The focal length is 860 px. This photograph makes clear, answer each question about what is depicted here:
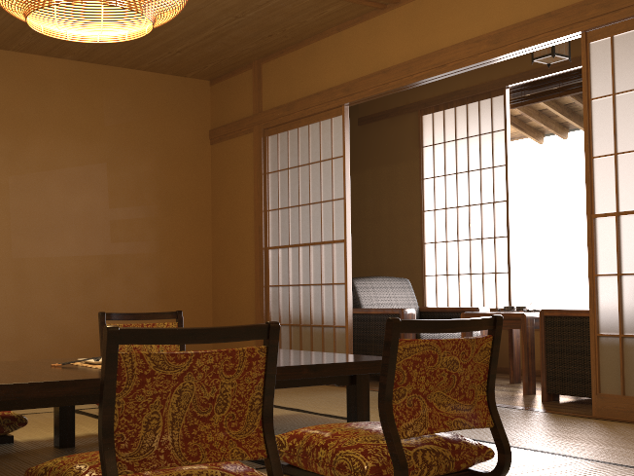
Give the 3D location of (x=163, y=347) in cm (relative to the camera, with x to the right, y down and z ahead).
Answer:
(-84, 60, 466)

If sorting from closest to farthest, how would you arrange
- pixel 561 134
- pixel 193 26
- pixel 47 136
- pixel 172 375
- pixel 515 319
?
1. pixel 172 375
2. pixel 515 319
3. pixel 193 26
4. pixel 47 136
5. pixel 561 134

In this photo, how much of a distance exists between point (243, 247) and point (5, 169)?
194cm

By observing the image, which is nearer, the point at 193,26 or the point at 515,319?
the point at 515,319

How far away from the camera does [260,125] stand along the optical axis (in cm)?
681

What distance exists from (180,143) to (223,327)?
5.26 meters

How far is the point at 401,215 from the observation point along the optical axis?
26.2 feet

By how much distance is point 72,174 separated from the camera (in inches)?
262

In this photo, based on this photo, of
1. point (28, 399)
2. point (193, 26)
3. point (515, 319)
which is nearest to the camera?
point (28, 399)

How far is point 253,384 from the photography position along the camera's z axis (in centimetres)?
227

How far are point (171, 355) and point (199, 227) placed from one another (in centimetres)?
526

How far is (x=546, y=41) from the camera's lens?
4.65m

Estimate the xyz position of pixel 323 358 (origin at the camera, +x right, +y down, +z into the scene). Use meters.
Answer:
(0.02, 0.50, 3.56)

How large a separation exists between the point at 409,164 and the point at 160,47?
2.61 m

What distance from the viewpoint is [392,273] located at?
8.05 metres

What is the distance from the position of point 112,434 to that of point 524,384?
149 inches

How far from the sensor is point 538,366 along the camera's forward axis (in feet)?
22.0

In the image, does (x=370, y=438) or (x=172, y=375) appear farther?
(x=370, y=438)

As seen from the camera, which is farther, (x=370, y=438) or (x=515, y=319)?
(x=515, y=319)

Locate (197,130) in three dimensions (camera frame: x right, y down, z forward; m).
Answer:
(-1.02, -0.92, 7.36)

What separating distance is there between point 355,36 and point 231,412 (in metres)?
4.15

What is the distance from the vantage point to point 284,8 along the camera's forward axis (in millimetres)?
5668

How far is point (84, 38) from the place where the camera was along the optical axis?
356 cm
